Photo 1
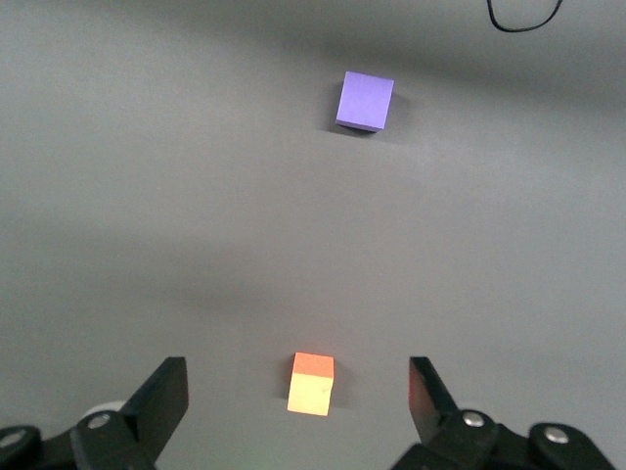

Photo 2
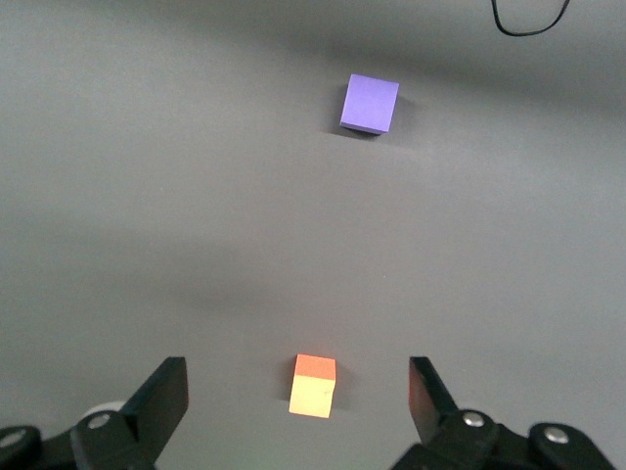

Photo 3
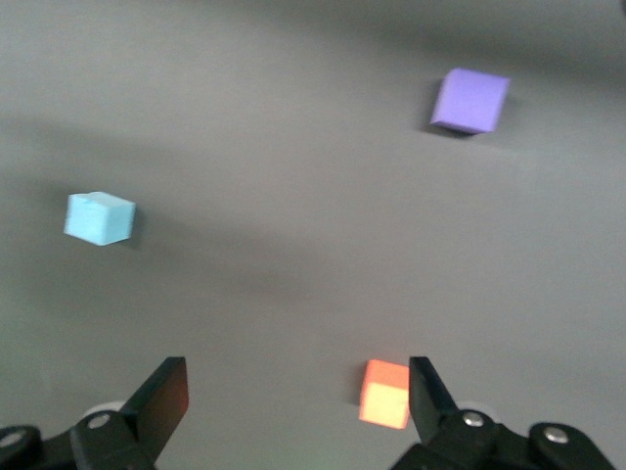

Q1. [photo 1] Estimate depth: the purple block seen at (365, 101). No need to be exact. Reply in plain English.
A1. Close to 0.48 m.

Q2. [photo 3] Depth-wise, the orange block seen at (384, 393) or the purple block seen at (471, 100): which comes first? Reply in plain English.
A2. The purple block is closer to the camera.

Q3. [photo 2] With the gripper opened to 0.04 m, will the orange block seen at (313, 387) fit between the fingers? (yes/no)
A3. no

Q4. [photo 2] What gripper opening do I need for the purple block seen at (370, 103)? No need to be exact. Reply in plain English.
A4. 0.07 m or so.

